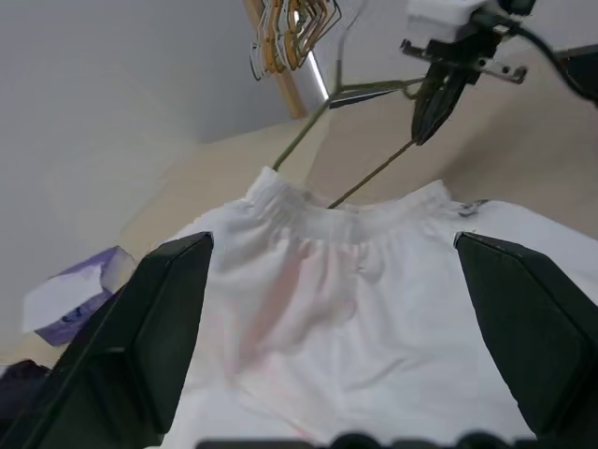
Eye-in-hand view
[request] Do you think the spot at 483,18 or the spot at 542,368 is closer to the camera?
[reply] The spot at 542,368 is closer.
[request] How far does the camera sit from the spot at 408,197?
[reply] About 39.9 centimetres from the camera.
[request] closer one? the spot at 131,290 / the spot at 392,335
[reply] the spot at 131,290
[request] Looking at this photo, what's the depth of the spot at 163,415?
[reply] 7.0 centimetres, roughly.
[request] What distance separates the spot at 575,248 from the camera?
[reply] 27.3 centimetres from the camera.
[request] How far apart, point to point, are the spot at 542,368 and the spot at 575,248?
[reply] Approximately 26.0 centimetres.
